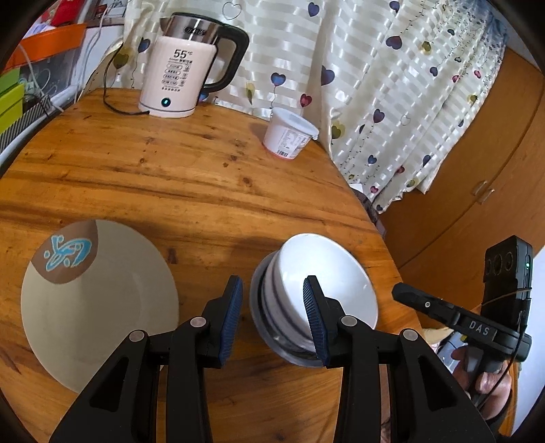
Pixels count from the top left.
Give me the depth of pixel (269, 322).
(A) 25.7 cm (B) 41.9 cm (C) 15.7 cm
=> (C)
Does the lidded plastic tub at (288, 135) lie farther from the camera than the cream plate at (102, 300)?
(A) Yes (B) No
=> (A)
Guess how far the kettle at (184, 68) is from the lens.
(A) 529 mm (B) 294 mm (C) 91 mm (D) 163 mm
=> (B)
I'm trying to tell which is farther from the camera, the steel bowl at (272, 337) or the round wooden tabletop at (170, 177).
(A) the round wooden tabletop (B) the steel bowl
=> (A)
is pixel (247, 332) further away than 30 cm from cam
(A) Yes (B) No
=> (B)
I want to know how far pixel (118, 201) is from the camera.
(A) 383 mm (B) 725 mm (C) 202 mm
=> (C)
